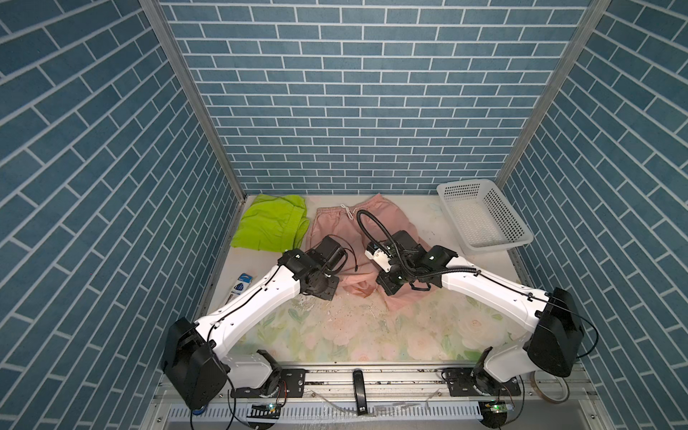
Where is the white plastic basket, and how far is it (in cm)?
(486, 220), 115.8 cm
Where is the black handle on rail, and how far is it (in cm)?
(358, 380), 71.8 cm
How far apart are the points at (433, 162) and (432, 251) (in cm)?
65.0
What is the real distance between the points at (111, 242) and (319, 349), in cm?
60.8
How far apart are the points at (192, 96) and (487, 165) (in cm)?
117.8
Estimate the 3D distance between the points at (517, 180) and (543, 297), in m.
0.794
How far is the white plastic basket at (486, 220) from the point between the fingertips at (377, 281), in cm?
64.0
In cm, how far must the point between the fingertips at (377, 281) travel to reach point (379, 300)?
13.4
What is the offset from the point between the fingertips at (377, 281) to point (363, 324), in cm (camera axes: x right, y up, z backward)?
-4.0, -15.5, -5.7
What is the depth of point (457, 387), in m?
0.741
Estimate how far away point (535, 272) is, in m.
0.992
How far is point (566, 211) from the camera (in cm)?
84.4
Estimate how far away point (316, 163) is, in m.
1.146
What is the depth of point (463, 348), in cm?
82.0
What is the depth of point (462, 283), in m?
0.532
